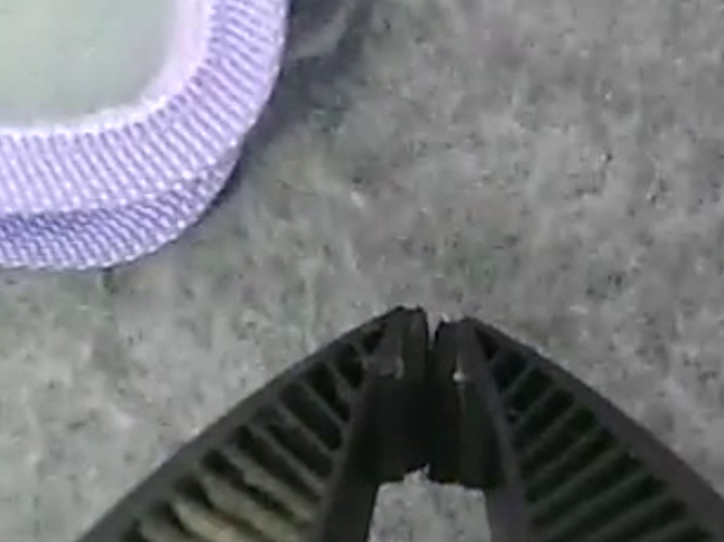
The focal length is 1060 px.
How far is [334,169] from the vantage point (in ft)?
0.45

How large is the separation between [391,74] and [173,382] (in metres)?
0.05

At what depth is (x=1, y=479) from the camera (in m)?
0.14

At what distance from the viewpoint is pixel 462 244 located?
0.14 m

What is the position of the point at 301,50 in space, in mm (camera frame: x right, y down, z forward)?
(-8, -28, 136)

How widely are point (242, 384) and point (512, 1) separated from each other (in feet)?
0.19

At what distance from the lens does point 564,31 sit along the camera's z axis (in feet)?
0.44

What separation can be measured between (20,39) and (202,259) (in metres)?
0.04

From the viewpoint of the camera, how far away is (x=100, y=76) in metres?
0.14

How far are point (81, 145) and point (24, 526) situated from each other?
0.05m

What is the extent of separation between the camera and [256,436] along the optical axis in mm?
108

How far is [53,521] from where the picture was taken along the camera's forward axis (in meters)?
0.14

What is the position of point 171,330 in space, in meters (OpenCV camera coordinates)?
(-0.023, 0.007, 0.137)

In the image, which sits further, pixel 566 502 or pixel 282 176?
pixel 282 176

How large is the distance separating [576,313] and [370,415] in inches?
1.36

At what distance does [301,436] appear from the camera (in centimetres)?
11.0

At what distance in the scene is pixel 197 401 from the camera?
0.449 feet

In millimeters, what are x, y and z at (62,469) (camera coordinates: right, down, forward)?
(-35, 23, 138)

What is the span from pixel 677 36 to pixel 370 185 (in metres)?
0.04

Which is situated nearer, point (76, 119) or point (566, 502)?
point (566, 502)
